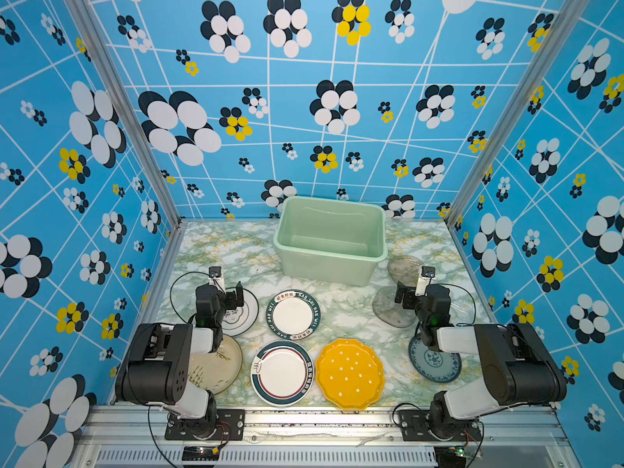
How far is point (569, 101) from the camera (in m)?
0.733
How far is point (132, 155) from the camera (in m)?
0.956
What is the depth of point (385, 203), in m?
1.205
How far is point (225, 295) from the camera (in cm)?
85.5
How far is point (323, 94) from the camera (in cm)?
87.8
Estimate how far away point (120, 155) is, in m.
0.892
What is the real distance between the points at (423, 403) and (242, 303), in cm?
58.5
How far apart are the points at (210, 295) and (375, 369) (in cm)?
51.7
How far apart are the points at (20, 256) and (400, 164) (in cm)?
111.4
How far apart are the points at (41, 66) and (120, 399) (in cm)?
70.3
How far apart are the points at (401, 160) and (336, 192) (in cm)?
26.8
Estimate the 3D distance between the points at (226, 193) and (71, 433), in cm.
86.6
